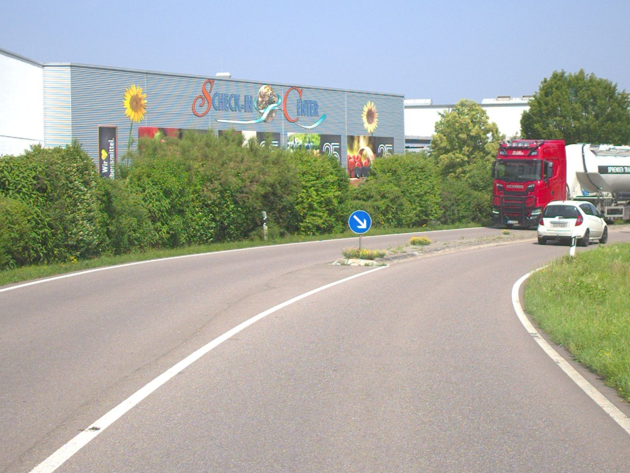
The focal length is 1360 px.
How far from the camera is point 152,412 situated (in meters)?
10.1

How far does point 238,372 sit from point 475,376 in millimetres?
2246

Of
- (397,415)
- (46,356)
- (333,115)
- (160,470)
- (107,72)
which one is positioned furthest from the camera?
(333,115)

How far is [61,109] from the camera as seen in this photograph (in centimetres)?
5622

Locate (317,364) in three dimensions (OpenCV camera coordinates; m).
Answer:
(0.02, 1.26, 13.49)

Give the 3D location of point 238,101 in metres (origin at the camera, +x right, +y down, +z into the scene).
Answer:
(-3.68, -6.45, 65.51)

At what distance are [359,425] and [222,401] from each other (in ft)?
4.71

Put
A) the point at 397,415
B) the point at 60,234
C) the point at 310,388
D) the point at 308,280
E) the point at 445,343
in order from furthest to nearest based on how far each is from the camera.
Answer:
the point at 60,234, the point at 308,280, the point at 445,343, the point at 310,388, the point at 397,415

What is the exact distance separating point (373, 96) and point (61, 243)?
157 ft

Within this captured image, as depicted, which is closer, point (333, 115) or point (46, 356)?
point (46, 356)

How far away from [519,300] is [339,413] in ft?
45.7

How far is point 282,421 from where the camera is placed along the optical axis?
9.94 metres

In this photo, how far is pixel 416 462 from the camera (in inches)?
330

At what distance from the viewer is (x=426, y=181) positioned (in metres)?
56.9

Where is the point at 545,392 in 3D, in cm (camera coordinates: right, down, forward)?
(200, 134, 1179)

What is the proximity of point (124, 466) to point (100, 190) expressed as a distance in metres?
24.4

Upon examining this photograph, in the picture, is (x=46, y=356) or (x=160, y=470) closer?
(x=160, y=470)

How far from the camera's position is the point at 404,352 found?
14.8 metres

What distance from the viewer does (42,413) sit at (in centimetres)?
993

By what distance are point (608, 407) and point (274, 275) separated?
18.3 m

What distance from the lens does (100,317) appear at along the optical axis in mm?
18201

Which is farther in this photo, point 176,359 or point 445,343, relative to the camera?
point 445,343

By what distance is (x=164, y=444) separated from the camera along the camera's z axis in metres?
8.78
